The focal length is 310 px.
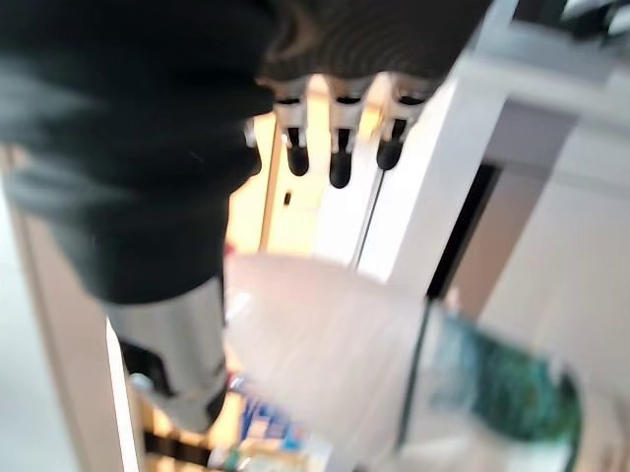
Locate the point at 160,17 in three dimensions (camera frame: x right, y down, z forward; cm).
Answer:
(-1.8, -3.0, 4.0)

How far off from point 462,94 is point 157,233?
0.950 feet

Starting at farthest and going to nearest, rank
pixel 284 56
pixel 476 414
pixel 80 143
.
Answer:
pixel 476 414
pixel 284 56
pixel 80 143

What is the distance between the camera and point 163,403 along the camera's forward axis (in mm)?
82

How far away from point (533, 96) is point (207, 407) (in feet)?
1.11

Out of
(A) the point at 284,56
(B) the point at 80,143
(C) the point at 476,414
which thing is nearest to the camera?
(B) the point at 80,143

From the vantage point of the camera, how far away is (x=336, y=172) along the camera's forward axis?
18.4 centimetres

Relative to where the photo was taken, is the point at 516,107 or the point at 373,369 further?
the point at 516,107

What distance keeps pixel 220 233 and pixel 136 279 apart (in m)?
0.02

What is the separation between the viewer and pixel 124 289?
62mm

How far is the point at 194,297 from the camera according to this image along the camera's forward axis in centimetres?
6.9

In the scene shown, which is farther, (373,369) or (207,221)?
(373,369)

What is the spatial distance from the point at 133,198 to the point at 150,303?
2.4 centimetres

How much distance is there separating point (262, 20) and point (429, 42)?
1.73 inches

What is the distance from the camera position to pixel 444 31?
6.8 centimetres

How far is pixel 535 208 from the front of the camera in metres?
0.32

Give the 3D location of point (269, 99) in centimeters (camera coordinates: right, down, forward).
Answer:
(-0.6, -3.0, 6.1)

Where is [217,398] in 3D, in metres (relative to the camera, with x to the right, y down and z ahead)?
(-0.024, 0.043, 0.090)

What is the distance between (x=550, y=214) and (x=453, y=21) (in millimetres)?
345

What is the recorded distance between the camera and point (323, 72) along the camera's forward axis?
0.08 m

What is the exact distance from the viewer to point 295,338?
147 mm

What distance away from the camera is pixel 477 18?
0.07 m

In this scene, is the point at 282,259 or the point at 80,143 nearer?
the point at 80,143
